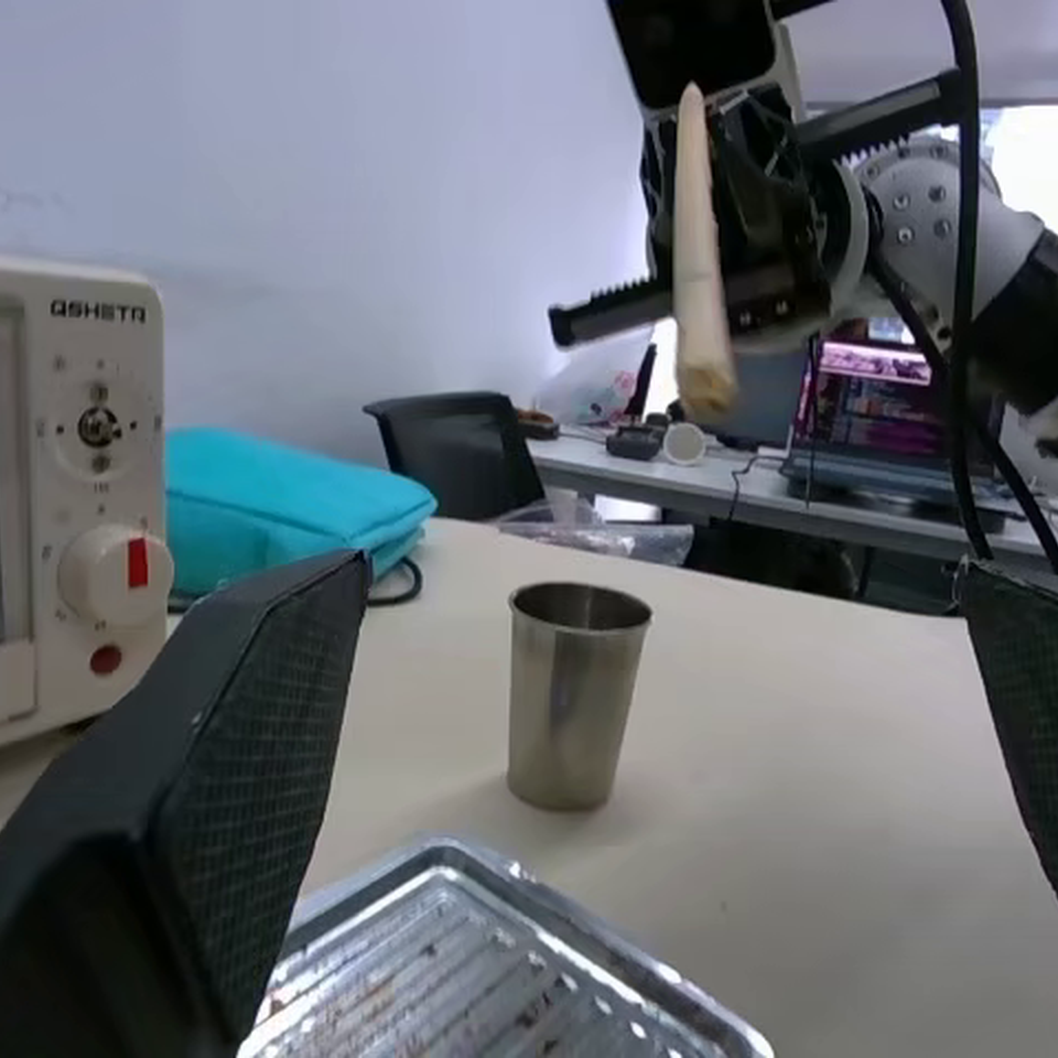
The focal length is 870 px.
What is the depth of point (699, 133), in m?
0.191
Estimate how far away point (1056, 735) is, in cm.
8.1
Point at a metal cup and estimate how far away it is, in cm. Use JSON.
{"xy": [578, 633], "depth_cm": 35.9}
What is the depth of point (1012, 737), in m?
0.090
